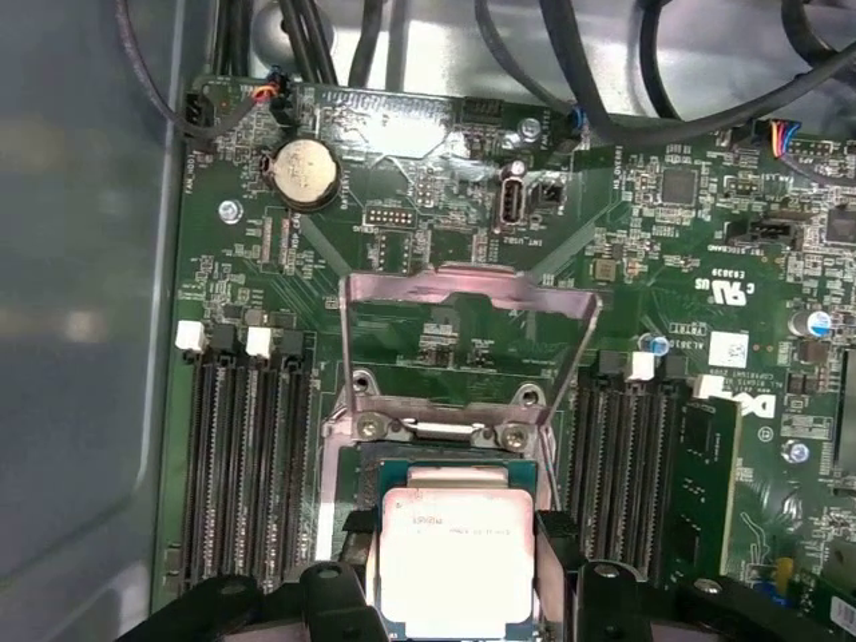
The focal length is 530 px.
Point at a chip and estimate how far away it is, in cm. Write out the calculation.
Pixel: (678, 181)
Edges: (677, 204), (680, 168)
Apparent span = √((680 − 677)² + (204 − 168)²) = 36 px
Physical span ≈ 1.2 cm
Depth = focal length × physical span / apparent span = 530 × 1.2 / 36 = 17.7 cm
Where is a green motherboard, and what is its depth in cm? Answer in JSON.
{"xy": [705, 464], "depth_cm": 15.7}
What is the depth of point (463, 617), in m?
0.145
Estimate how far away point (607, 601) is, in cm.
9.3
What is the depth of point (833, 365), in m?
0.180
